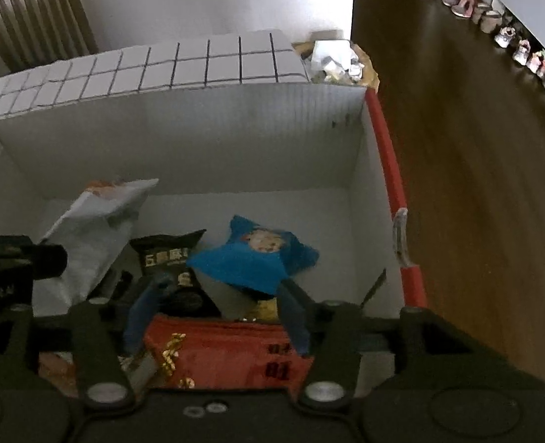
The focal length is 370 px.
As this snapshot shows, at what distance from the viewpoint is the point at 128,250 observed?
0.263m

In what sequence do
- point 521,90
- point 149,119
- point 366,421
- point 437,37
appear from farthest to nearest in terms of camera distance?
point 437,37 → point 521,90 → point 149,119 → point 366,421

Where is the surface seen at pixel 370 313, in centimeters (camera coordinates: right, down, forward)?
(6.1, 5.6, 21.7)

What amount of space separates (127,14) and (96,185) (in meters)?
1.001

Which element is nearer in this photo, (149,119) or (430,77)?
(149,119)

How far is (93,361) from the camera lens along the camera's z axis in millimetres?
63

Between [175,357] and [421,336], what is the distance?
0.431ft

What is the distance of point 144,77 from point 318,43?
2.745ft

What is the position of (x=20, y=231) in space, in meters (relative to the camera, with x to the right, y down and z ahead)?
(-0.209, 0.011, 0.257)

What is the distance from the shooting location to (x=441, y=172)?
1.232 meters

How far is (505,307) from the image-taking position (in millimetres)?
973

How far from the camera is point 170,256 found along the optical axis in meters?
0.239

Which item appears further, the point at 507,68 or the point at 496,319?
the point at 507,68

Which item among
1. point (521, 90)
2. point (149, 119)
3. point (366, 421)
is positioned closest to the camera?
point (366, 421)

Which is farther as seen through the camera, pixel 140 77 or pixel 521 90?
pixel 521 90

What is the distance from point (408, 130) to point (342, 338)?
4.626 feet

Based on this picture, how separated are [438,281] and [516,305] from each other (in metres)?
0.304

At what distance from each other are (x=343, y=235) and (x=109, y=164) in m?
0.188

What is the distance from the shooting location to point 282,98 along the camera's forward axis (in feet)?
0.719

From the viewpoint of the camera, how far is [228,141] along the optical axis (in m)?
0.250

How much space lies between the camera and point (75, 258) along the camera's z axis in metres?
0.212

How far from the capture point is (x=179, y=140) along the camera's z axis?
9.75 inches

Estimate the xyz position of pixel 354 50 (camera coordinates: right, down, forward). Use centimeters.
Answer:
(27.2, -52.9, 105.9)
